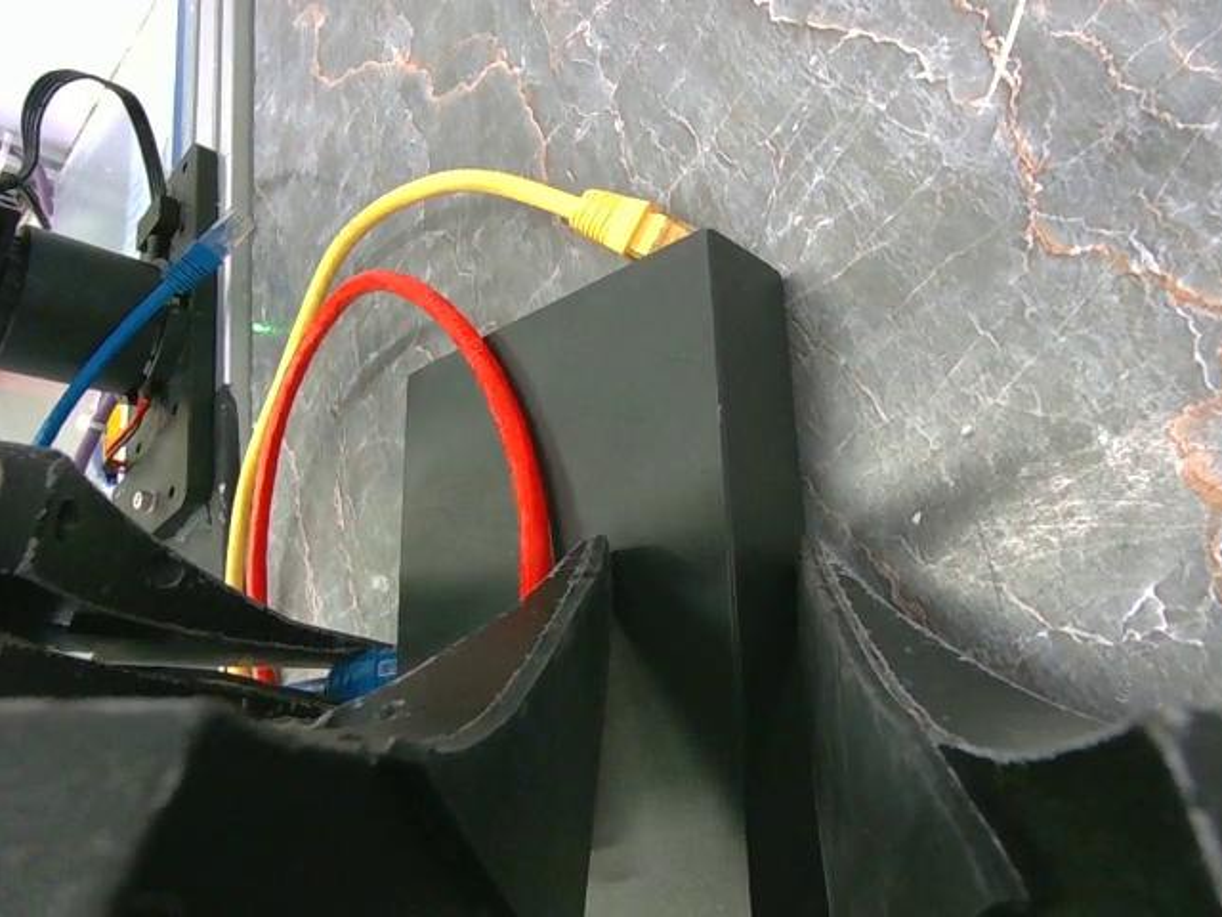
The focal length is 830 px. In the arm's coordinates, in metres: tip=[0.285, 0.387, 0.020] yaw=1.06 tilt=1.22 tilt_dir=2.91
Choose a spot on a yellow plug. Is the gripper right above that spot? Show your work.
Yellow plug: pixel (617, 220)
Where the gripper would land: (705, 556)
Gap right in the picture ~ -0.029 m
Gap up in the picture ~ 0.080 m
Picture right, in the arm's axes = (cos(yaw), sin(yaw)) = (cos(1.06), sin(1.06)) = (0.489, 0.872)
Picture up, in the arm's axes = (-sin(yaw), cos(yaw)) = (-0.872, 0.489)
Move = gap right * picture right + gap up * picture up = -0.029 * (0.489, 0.872) + 0.080 * (-0.872, 0.489) = (-0.084, 0.014) m
Goal = tip + move = (0.285, 0.387) + (-0.084, 0.014) = (0.201, 0.401) m
Length of the move = sqrt((-0.084)**2 + 0.014**2) = 0.085 m
Lined up (within 0.02 m)? 0.085 >= 0.02, so no
